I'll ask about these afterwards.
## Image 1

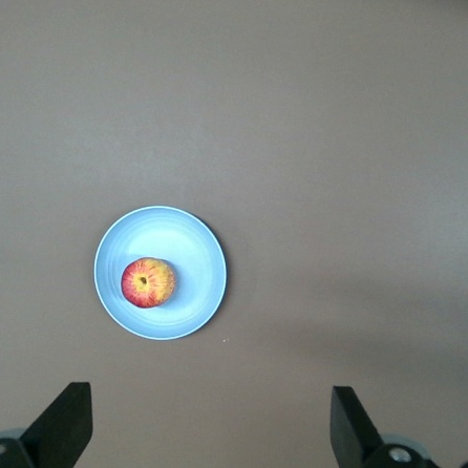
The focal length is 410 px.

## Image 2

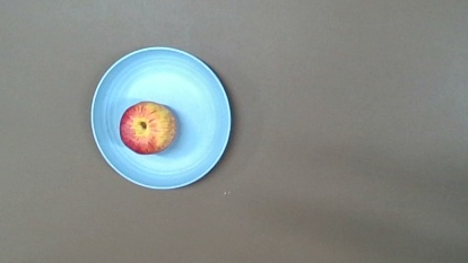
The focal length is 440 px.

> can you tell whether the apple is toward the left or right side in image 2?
left
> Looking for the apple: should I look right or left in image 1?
left
